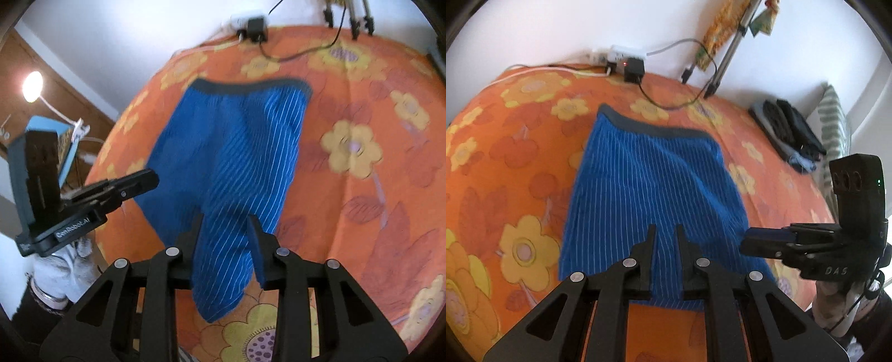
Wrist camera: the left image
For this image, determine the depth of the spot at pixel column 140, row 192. 15.0 cm
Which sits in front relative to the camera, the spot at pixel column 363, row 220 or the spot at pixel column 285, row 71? the spot at pixel column 363, row 220
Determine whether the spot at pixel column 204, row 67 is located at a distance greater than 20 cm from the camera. yep
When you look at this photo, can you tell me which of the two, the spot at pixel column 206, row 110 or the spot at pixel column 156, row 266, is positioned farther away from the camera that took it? the spot at pixel column 206, row 110
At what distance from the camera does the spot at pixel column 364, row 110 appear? 13.7 cm
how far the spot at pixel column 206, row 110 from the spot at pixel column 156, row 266 20.3 cm
